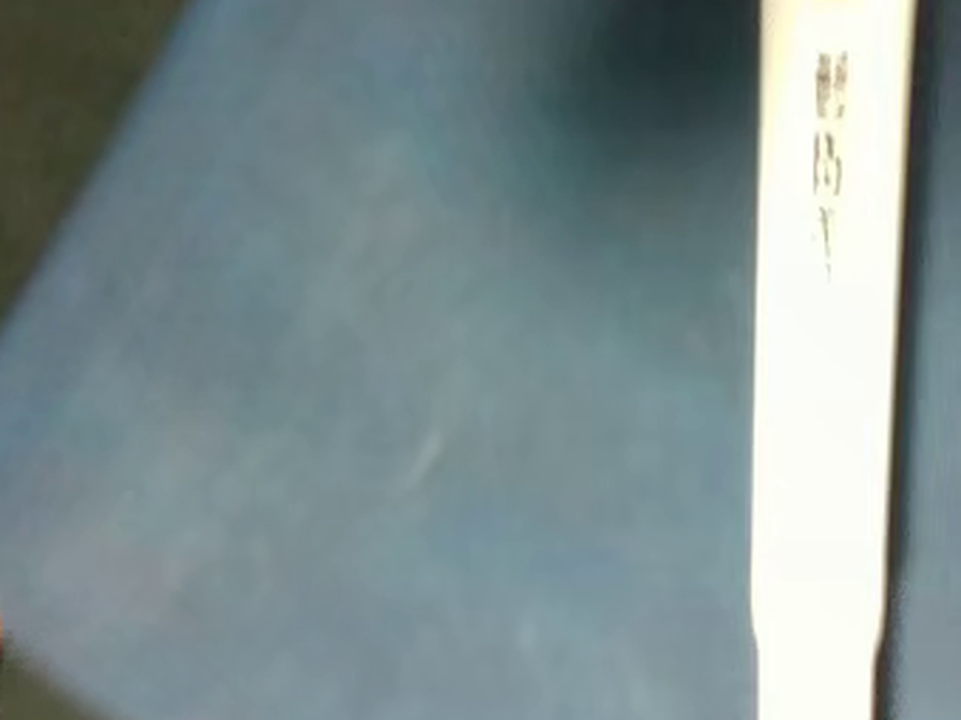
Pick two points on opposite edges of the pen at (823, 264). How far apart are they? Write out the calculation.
Physical size ≈ 1.5 cm
Edges: (754, 261), (901, 268)
Apparent size = sqrt((901 - 754)^2 + (268 - 261)^2) = 147 px
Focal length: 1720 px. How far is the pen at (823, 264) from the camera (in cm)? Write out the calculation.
Depth = focal length * physical size / apparent size = 1720 * 1.5 / 147 = 17.6 cm
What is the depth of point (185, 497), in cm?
21.7
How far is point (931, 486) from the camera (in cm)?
18.3
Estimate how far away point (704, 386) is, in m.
0.190
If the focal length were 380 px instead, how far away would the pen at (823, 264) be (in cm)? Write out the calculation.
Depth = focal length * physical size / apparent size = 380 * 1.5 / 147 = 3.9 cm
